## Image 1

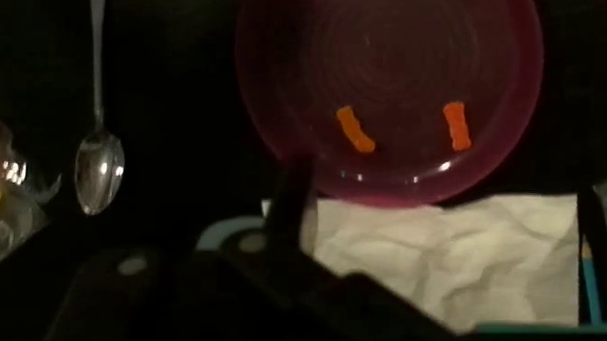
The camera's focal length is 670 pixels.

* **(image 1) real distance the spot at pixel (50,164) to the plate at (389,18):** 27.3 cm
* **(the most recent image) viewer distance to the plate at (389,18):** 40.2 cm
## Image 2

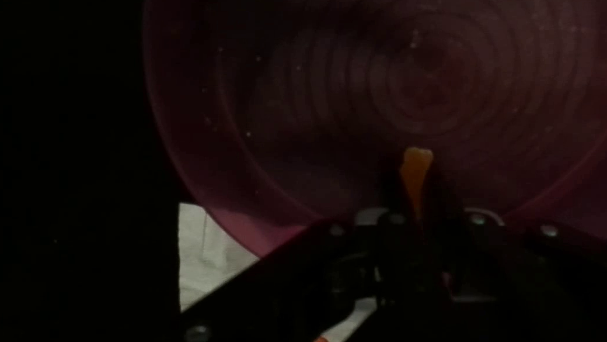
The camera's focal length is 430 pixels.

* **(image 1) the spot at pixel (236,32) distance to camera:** 41.7 cm
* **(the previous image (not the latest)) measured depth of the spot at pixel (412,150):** 42.6 cm
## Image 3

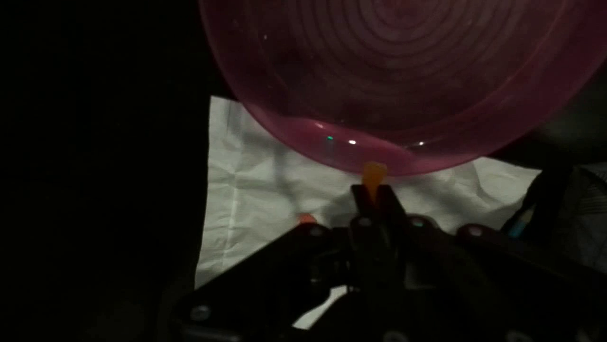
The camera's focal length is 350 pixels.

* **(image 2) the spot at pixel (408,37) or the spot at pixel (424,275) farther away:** the spot at pixel (408,37)
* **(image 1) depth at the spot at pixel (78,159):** 48.0 cm
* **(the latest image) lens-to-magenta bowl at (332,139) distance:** 20.2 cm
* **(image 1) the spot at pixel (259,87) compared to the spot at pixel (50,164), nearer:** the spot at pixel (259,87)
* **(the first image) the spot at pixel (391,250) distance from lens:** 45.4 cm
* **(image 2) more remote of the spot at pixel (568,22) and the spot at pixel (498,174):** the spot at pixel (498,174)
